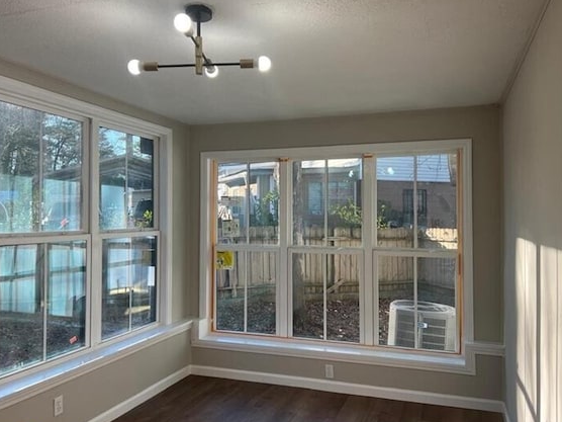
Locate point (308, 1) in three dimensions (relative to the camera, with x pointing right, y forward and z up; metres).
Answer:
(0.12, 1.78, 0.88)

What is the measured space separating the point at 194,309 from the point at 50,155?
2066 millimetres

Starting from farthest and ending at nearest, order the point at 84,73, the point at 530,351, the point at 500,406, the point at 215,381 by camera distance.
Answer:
the point at 215,381 > the point at 500,406 > the point at 84,73 > the point at 530,351

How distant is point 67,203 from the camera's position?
310 cm

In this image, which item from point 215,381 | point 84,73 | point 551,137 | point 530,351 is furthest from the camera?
point 215,381

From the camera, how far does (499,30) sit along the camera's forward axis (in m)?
2.05

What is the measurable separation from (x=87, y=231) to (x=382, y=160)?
251 centimetres

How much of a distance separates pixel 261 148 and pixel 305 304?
156cm

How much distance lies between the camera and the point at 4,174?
105 inches

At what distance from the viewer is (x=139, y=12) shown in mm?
1909

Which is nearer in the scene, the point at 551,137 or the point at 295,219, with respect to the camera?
the point at 551,137

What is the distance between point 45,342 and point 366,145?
2903 millimetres

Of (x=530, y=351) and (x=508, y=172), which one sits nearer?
(x=530, y=351)

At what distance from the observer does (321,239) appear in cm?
404

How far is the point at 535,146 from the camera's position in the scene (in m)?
2.03

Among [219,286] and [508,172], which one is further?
[219,286]

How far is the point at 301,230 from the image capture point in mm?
4113

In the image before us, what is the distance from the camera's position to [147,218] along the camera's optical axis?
392 centimetres

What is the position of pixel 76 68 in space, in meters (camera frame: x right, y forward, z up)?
(-1.28, 2.67, 0.89)

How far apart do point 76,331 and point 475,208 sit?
3.24m

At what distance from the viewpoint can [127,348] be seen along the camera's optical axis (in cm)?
337

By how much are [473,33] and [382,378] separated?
2.78 meters

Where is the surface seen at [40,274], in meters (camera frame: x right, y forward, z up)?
(-1.60, 2.87, -0.42)
